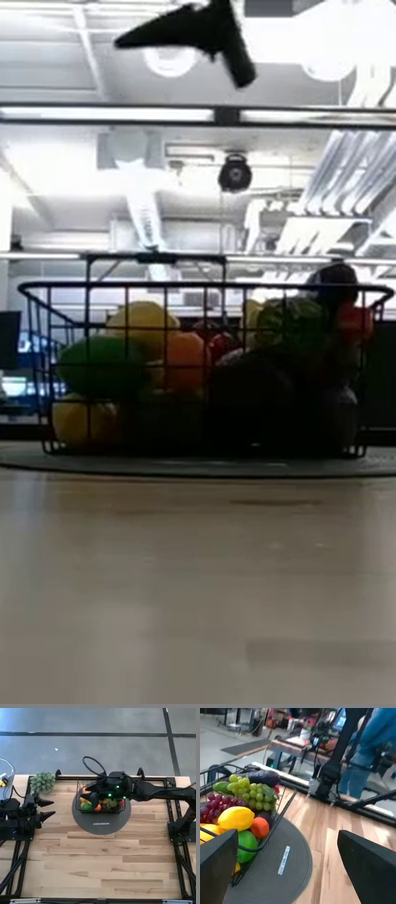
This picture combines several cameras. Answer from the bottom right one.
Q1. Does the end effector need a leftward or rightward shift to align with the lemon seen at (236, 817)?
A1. Left

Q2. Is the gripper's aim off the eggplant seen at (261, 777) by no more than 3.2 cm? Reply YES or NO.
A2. NO

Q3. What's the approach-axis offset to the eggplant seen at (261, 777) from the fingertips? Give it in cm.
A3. 34.2 cm

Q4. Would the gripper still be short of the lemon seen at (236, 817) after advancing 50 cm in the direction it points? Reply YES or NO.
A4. NO

